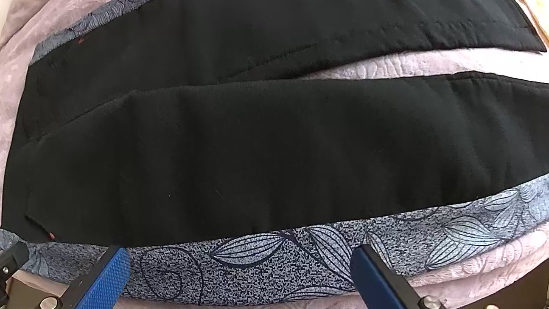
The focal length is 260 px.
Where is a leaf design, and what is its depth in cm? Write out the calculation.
Location: (244, 251)
Edges: (212, 258), (282, 244)
Span in the image = √((282 - 212)² + (258 - 244)²) = 71 px
Real span ≈ 4.5 cm
Depth = focal length · real span / span in the image = 260 · 4.5 / 71 = 16.5 cm
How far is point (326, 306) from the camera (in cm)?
14.8
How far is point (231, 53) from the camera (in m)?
0.215
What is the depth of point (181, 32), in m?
0.224
